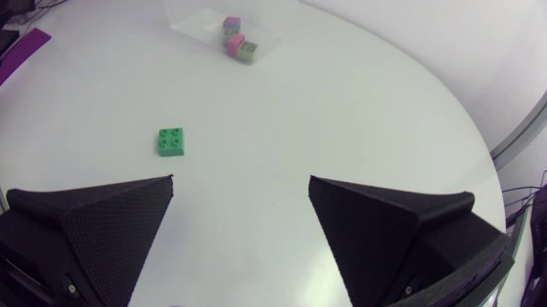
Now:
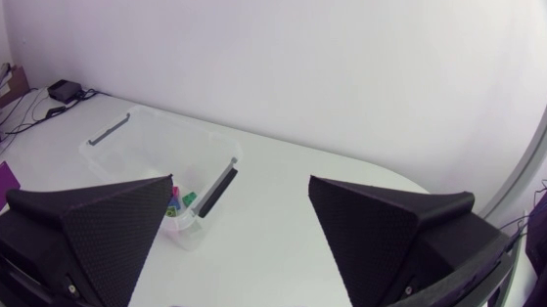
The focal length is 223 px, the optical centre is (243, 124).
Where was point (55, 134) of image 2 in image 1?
out of view
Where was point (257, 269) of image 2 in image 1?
[318, 90]
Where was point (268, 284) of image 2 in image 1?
[330, 106]
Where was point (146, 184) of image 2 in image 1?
on the gripper
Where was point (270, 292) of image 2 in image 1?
[332, 115]
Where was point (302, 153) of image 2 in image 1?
[352, 25]
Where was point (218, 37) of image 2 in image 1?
out of view
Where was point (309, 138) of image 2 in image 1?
[359, 16]
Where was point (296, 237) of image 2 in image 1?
[352, 75]
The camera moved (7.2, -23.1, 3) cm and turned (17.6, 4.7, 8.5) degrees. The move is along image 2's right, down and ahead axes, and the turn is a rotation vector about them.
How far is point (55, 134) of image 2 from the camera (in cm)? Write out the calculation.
Match in image 1: out of view, so can't triangulate
Estimated depth ≈ 63.2 cm
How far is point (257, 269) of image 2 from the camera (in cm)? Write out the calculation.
Match in image 1: (318, 90)
Lens distortion: too large to triangulate
Estimated depth ≈ 35.4 cm
